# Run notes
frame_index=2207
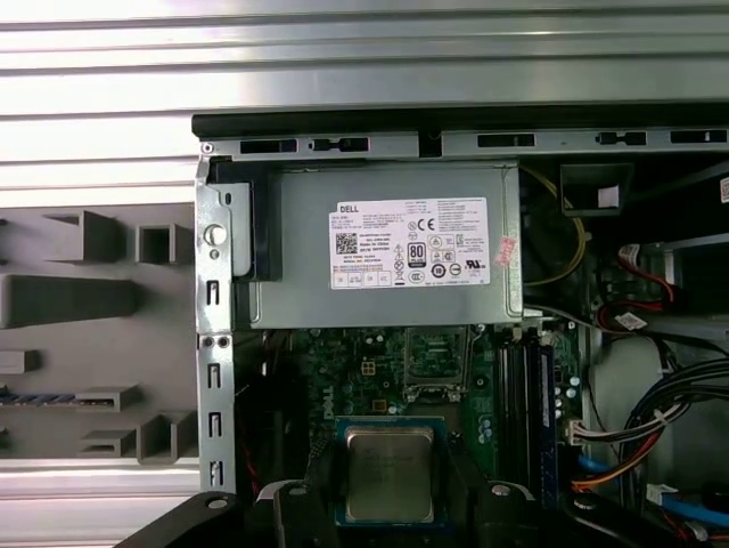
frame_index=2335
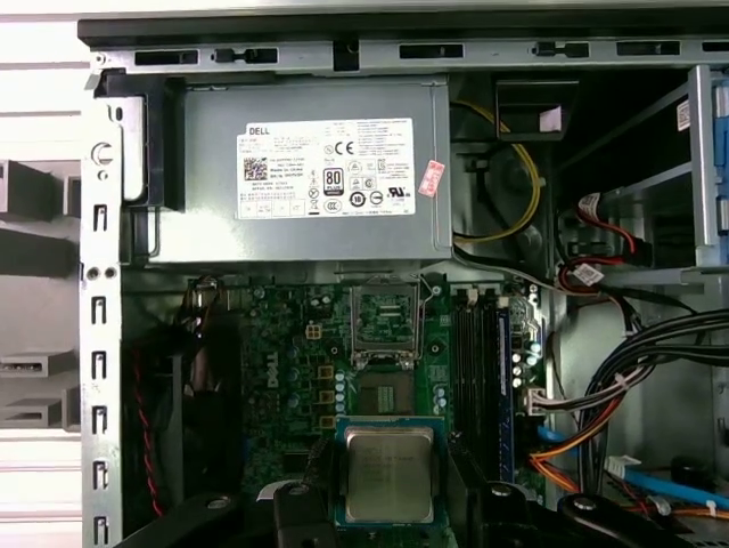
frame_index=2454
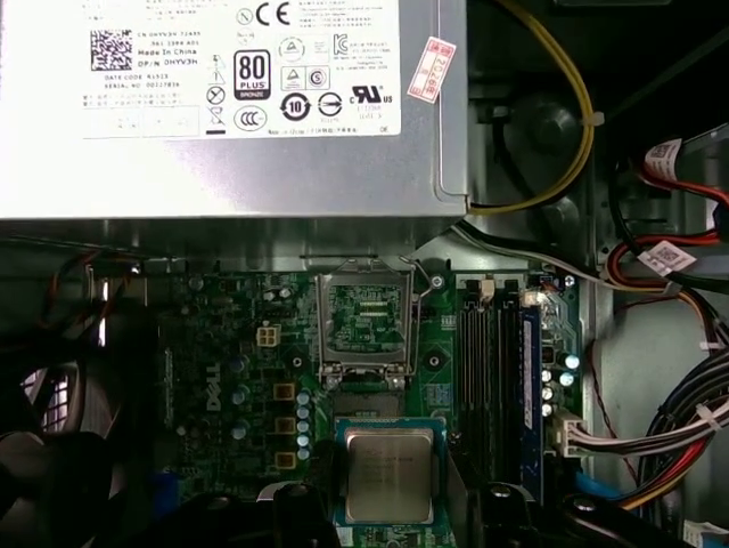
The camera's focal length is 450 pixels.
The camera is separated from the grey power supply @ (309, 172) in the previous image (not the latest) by 197 mm.
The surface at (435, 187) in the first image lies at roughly 220 mm from the camera.
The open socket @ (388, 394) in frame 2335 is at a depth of 334 mm.
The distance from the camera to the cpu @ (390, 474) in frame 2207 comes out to 149 mm.
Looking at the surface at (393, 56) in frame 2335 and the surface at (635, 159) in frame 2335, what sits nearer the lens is the surface at (393, 56) in frame 2335.
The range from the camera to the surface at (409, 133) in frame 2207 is 211 mm.
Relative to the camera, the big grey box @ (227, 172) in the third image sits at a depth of 107 mm.
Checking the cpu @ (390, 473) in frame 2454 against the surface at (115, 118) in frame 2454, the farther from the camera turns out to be the cpu @ (390, 473) in frame 2454.
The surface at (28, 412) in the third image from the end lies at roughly 370 mm from the camera.
